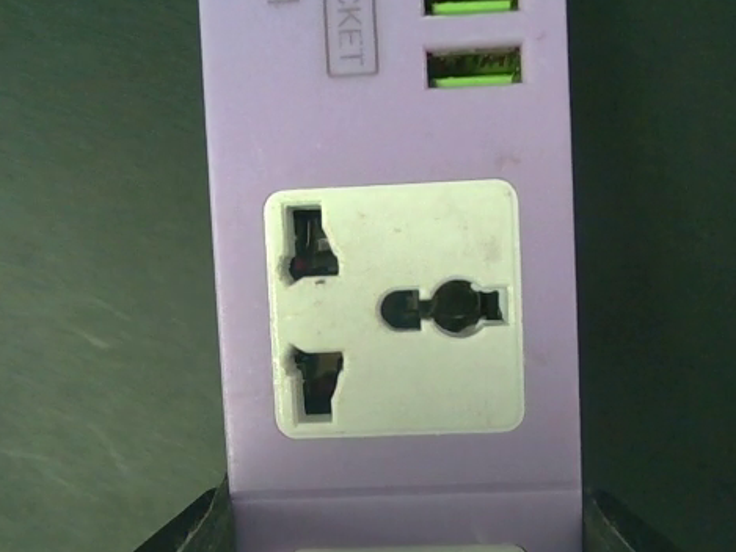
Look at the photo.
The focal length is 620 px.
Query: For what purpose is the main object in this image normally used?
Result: It is normally used to supply power to several devices at once.
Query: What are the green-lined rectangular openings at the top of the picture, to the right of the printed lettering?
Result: USB charging ports
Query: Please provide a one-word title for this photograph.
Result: Electricity
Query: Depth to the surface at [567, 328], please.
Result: 8.0 centimeters.
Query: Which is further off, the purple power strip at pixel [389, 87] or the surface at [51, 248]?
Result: The surface at [51, 248].
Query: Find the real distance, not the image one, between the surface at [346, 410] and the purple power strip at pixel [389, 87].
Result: 4.3 centimeters.
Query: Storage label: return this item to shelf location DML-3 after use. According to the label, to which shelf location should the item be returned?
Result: DML-3
